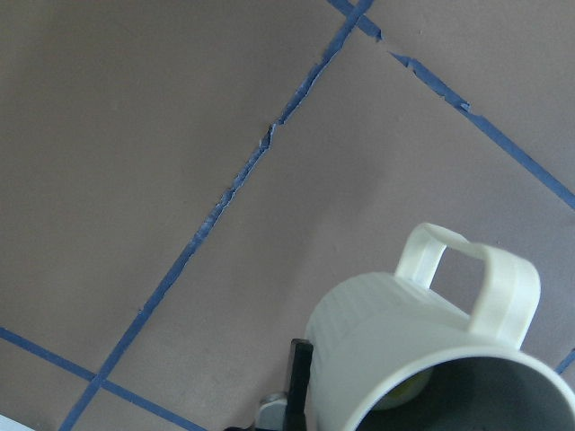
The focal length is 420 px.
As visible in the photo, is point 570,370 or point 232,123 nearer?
point 232,123

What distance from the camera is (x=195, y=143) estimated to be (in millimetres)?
342

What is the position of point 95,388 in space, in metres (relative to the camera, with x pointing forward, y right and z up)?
(0.390, -0.180, -0.159)

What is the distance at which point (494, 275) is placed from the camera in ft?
0.471

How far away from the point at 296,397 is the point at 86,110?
275 mm

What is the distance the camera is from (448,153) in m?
0.367

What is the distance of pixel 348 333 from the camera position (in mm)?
167

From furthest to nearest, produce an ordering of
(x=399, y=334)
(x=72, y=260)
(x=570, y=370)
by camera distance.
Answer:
(x=570, y=370) → (x=72, y=260) → (x=399, y=334)

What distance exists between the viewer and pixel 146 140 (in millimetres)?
338

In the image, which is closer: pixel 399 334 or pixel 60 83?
pixel 399 334

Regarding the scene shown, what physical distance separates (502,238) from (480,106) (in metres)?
0.126

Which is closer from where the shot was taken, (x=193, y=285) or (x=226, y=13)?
(x=226, y=13)

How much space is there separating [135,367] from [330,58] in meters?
0.325

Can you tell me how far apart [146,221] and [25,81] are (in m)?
0.139

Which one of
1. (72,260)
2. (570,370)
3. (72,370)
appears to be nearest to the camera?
(72,260)

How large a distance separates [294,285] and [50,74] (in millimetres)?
262

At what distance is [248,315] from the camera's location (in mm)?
387

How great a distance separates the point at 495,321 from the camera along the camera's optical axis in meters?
0.144

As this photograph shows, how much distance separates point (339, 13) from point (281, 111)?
87 mm

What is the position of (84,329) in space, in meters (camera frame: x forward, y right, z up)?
(0.374, -0.183, -0.100)

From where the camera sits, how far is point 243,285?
379 millimetres

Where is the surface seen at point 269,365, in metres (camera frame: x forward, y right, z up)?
(0.403, -0.017, -0.142)

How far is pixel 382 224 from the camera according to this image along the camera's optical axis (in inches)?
14.86
